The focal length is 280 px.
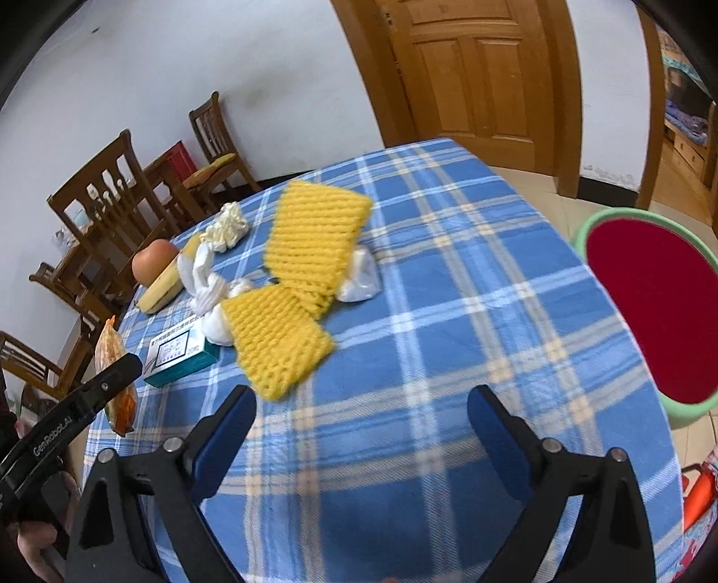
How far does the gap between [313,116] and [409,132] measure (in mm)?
536

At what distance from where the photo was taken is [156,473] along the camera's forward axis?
0.164 feet

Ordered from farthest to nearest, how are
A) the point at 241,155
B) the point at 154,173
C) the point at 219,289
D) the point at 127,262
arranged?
the point at 241,155 > the point at 154,173 > the point at 127,262 > the point at 219,289

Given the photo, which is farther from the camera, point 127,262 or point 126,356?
point 127,262

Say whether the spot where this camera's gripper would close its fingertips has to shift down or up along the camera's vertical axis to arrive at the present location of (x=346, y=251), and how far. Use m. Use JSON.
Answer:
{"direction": "up", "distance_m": 0.074}

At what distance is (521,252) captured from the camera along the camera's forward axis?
175mm

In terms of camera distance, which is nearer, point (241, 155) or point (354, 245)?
point (354, 245)

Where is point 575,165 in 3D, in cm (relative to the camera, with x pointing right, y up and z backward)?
(95.6, 64.6, -80.3)

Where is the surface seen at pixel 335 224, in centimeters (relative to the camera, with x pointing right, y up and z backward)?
(-1.5, 5.6, -16.9)

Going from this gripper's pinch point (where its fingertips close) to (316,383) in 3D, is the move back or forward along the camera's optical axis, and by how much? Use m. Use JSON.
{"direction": "forward", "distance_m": 0.033}

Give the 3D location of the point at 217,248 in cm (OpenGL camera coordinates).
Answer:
(-16.9, 7.6, -29.1)

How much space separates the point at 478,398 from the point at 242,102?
190.4cm

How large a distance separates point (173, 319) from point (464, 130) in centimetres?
153.4

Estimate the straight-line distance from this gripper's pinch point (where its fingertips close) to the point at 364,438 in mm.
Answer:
30

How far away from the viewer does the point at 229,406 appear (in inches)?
3.50

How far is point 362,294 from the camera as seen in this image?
0.605 feet

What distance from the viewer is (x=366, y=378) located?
0.155 metres

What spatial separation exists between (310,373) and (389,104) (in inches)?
53.61

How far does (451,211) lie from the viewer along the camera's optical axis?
0.226 m

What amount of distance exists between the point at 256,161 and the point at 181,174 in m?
0.735

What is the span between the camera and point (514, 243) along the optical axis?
0.182m

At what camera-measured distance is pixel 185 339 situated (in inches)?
7.90

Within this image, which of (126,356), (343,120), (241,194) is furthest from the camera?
(241,194)

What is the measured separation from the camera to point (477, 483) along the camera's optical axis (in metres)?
0.102

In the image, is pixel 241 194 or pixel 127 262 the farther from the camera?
pixel 241 194

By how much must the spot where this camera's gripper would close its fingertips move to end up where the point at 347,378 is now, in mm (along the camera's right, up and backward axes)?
(-8, -3, -29)

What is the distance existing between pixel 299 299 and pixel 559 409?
0.177 metres
